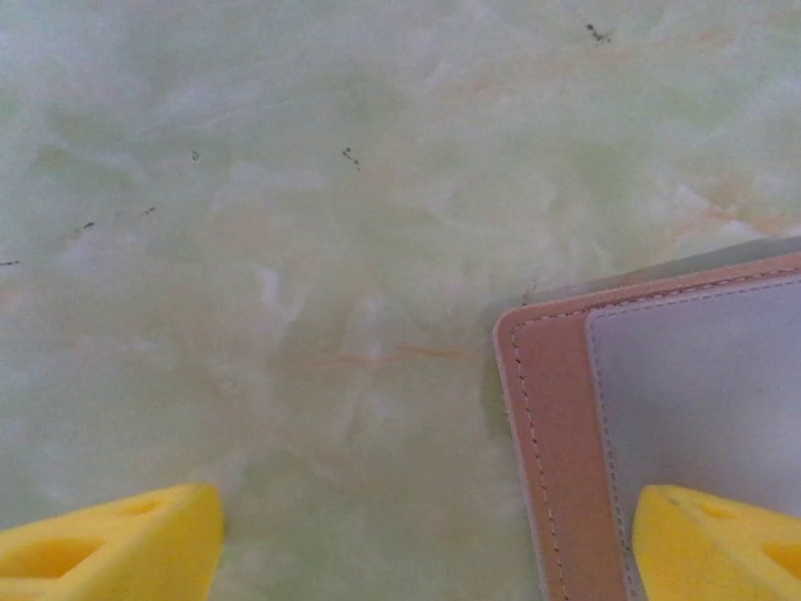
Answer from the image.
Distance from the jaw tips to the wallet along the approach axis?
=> About 1.2 centimetres
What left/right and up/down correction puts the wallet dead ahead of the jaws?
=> 5.1 centimetres right, 1.4 centimetres up
